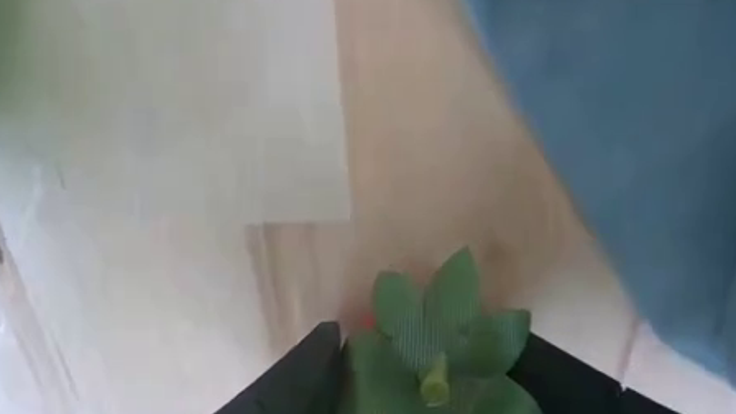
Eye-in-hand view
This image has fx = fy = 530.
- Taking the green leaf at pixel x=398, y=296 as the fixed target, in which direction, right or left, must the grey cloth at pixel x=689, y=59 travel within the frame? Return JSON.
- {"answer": "left"}
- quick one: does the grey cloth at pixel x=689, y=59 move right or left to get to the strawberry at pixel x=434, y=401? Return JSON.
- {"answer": "left"}
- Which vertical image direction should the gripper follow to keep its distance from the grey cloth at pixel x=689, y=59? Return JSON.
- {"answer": "down"}
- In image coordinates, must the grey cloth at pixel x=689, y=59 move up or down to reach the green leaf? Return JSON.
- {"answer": "down"}
